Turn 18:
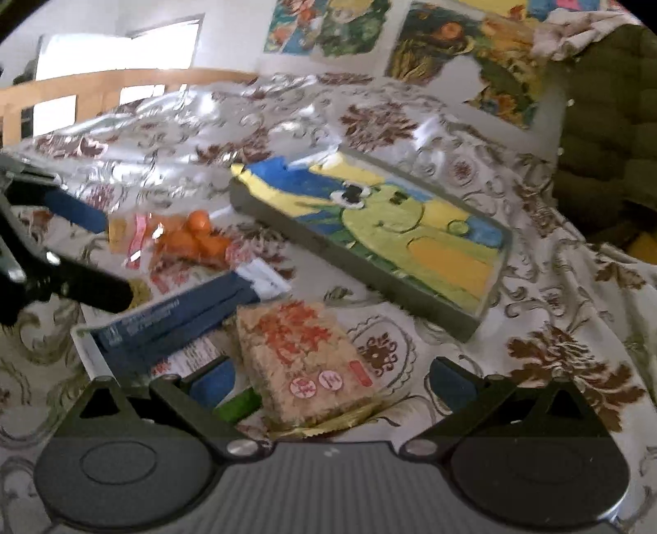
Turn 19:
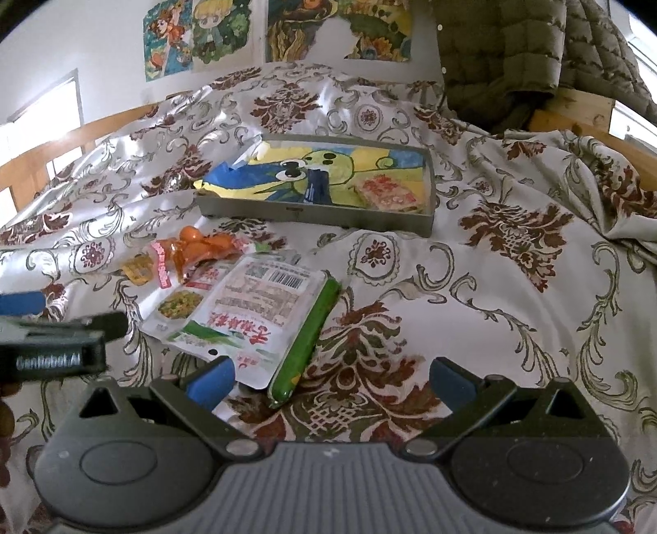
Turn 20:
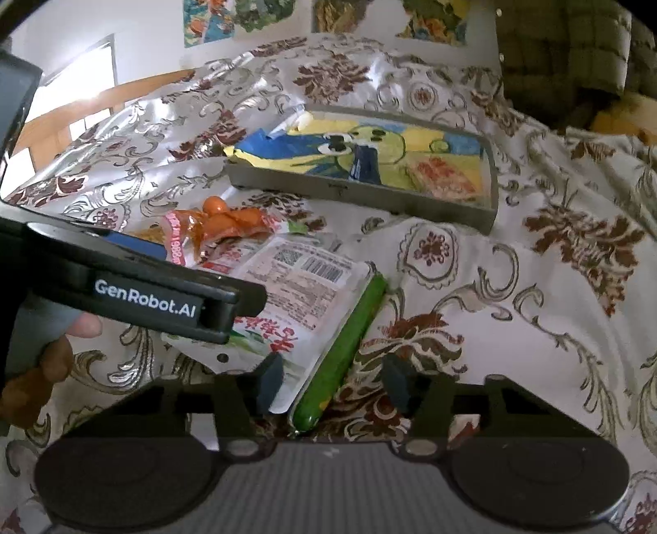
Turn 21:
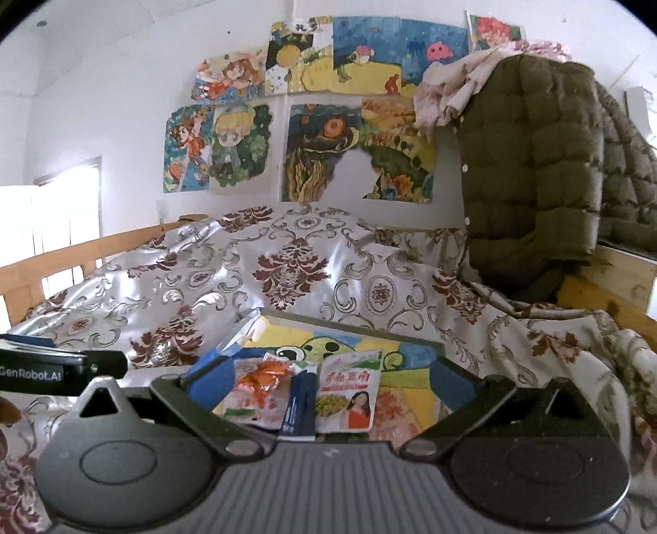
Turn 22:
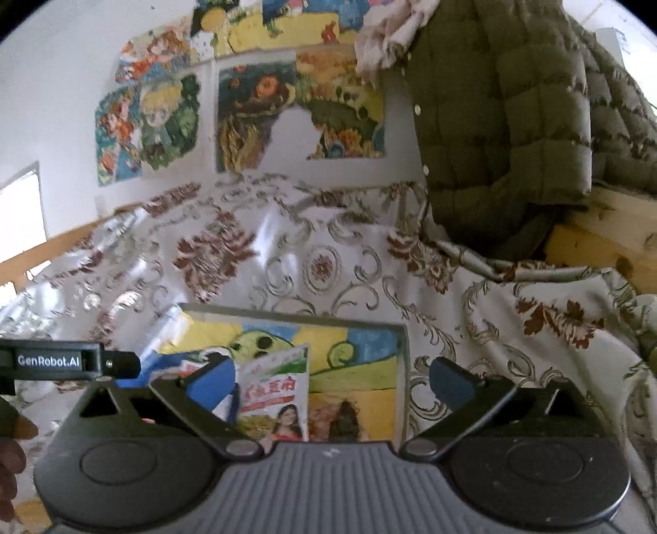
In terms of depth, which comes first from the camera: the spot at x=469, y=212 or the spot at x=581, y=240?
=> the spot at x=581, y=240
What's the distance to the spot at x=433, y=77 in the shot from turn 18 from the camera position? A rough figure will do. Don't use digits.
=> eighty-one centimetres
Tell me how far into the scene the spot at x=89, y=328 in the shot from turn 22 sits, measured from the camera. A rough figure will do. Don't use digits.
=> forty-one centimetres
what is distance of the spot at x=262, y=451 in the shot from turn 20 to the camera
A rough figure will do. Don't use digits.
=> five centimetres
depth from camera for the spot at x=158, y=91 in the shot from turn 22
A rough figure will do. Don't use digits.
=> seventy-seven centimetres
